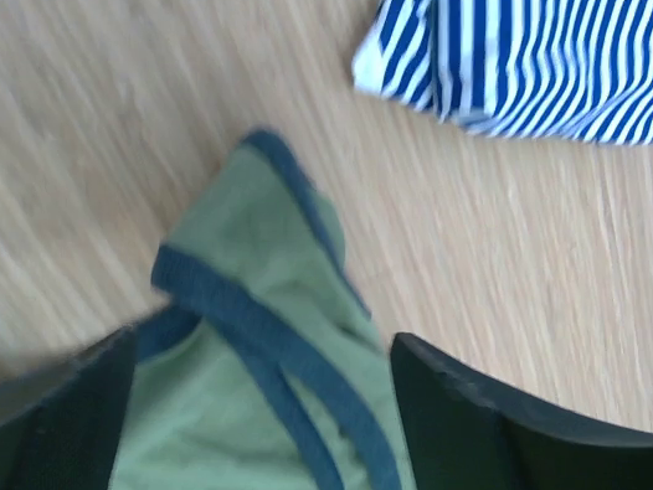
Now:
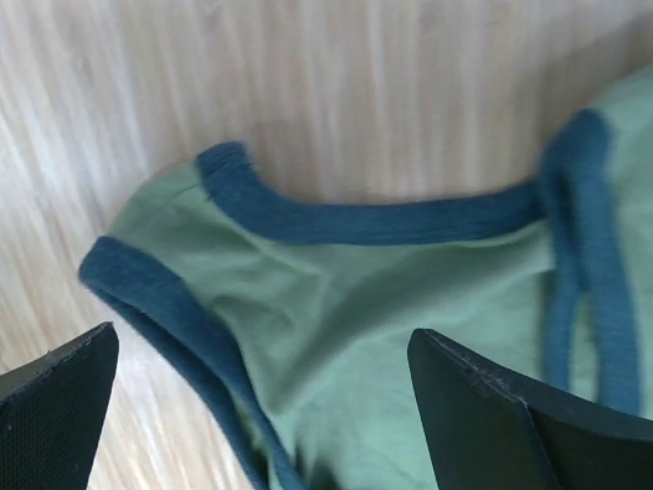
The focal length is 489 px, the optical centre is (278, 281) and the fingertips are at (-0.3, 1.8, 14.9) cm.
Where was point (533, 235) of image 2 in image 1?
[200, 338]
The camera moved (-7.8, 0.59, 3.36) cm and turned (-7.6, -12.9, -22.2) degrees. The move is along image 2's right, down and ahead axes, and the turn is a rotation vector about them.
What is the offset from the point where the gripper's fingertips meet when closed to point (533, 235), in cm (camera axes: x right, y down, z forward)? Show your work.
Same point in image 1: (200, 338)
Lens distortion: small
With the camera's turn undone = (200, 338) rotated by (7.6, 12.9, 22.2) degrees = (305, 262)
Parallax in x = 305 - 533 = -228 px
Pixels from centre = 305 - 278 = 27 px
Depth = (focal length × move right - pixels from centre × move ahead) / parallax = (489 × (-7.8) - 27 × 3.36) / (-228) = (-3814.2 - 90.72) / (-228) = -3904.92 / (-228) = 17.1 cm
Right of the camera = (x - centre x) × depth / focal length = (533 - 278) × 17.1 / 489 = 8.9 cm
Down from the camera = (y - centre y) × depth / focal length = (235 - 281) × 17.1 / 489 = -1.6 cm
From the fingertips = (right, down, depth) - fingertips = (8.9, -1.6, 17.1) - (-0.3, 1.8, 14.9) = (9.2, -3.4, 2.2) cm
Between the fingers? no
